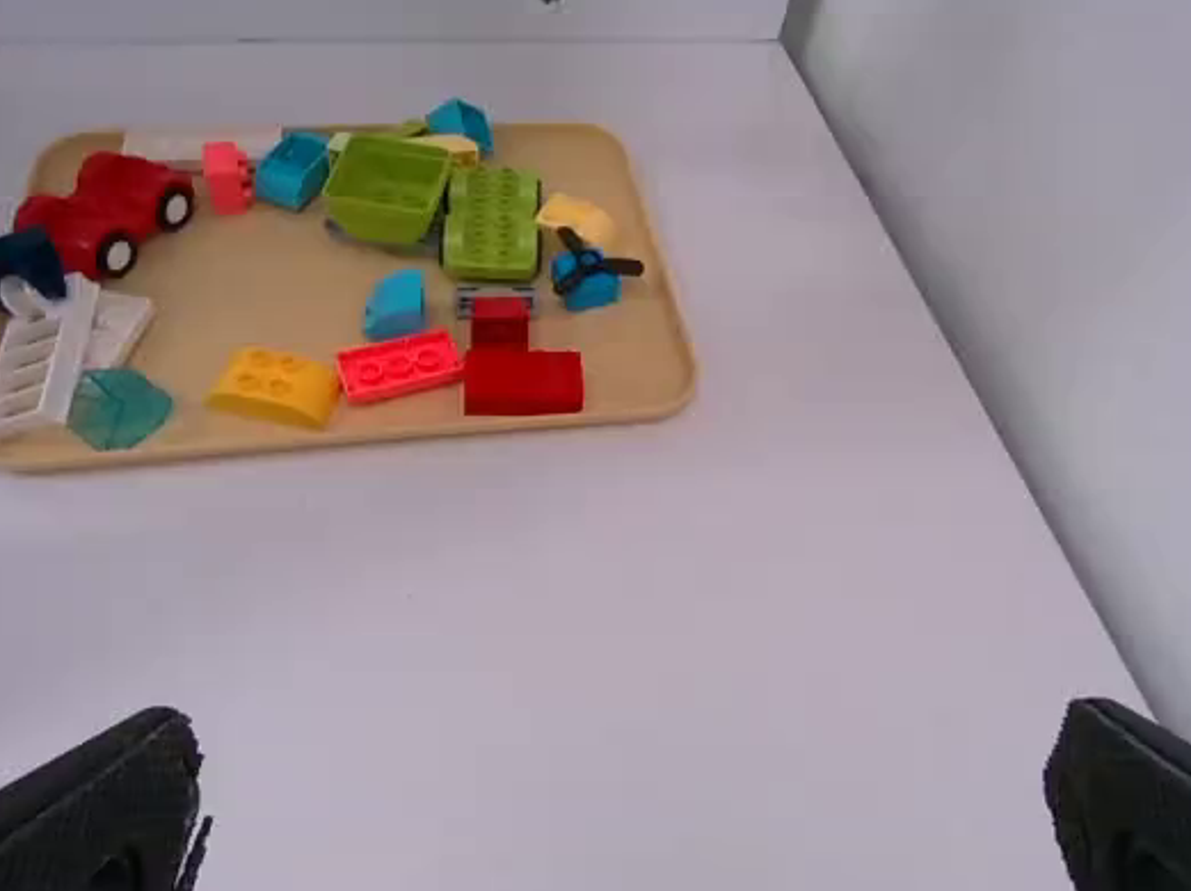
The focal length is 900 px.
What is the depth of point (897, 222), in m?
0.672
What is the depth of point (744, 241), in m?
0.616
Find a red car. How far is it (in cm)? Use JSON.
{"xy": [108, 211], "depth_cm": 51.2}
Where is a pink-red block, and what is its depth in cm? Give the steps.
Position in the image: (398, 368)
Edge pixels: (338, 381), (458, 354)
Apparent size = √((458 - 338)² + (381 - 354)²) = 123 px
Physical size ≈ 6.6 cm
Distance = focal length × physical size / apparent size = 900 × 6.6 / 123 = 48.3 cm
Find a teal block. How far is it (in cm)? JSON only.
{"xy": [115, 410], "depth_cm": 44.5}
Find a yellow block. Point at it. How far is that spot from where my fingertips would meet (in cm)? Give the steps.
Where the fingertips would meet: pixel (631, 754), depth ≈ 9.5 cm
Yellow block: pixel (275, 389), depth ≈ 45.9 cm
Forward = object depth - fingertip depth = 45.9 - 9.5 = 36.4 cm
Right of the fingertips ≈ -18.0 cm
Down from the fingertips ≈ -5.4 cm
Total distance = √(forward² + right² + down²) = √(36.4² + (-18.0)² + (-5.4)²) = 41.0 cm
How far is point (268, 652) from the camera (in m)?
0.400
